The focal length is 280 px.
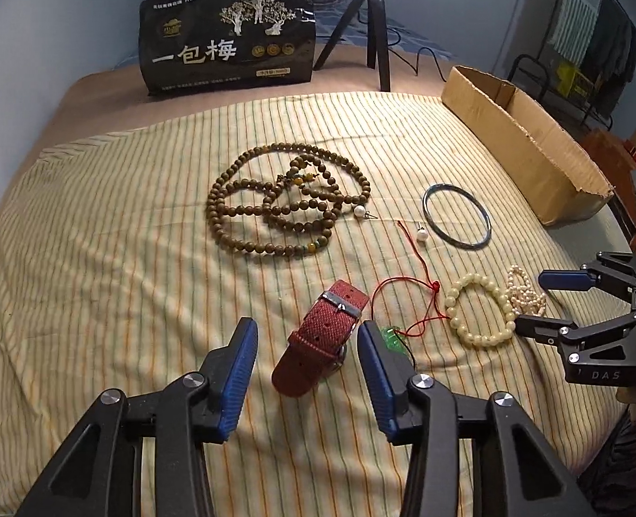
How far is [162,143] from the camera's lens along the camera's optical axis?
23.9 centimetres

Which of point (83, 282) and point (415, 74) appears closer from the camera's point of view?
point (83, 282)

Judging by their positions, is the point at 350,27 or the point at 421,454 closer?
the point at 421,454

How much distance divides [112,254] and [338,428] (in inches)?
7.59

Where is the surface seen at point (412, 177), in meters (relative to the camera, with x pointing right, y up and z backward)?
(0.087, 0.074, -0.244)

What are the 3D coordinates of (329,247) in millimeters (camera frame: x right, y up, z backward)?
(8, 8, -195)

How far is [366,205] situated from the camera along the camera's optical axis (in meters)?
0.22

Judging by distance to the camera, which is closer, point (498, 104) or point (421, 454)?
point (421, 454)

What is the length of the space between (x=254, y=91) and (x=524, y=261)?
14.42 inches

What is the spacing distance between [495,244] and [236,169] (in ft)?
0.76

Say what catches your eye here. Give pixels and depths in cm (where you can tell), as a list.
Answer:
- brown bead necklace [287, 193]
- red woven watch strap [317, 337]: 10.8 cm
- black snack bag [229, 41]: 27.1 cm
- striped cloth [118, 286]: 15.9 cm
- small black tripod [371, 23]

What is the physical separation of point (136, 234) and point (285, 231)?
11.4 cm

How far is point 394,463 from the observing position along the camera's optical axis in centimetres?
12.5

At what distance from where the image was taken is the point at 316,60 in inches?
15.02

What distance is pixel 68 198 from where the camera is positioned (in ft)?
0.62

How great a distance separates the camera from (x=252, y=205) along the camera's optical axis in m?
0.21

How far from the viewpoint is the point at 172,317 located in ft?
0.51

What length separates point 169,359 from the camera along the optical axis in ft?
0.47
